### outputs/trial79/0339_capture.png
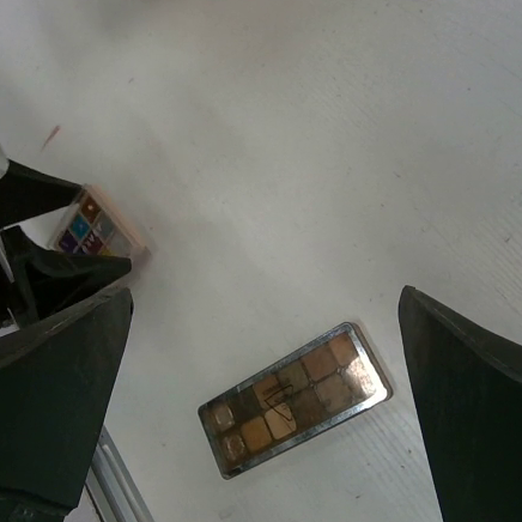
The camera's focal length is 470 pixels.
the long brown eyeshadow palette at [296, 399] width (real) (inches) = 2.1
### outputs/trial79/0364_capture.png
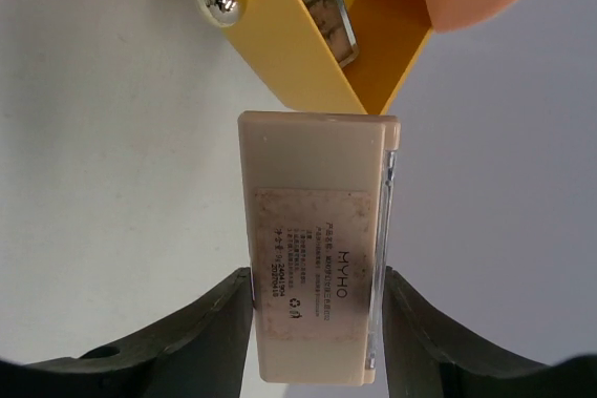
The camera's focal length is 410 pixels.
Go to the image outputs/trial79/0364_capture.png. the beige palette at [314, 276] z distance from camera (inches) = 5.2
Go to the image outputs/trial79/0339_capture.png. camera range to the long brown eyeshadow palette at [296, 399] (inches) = 12.0
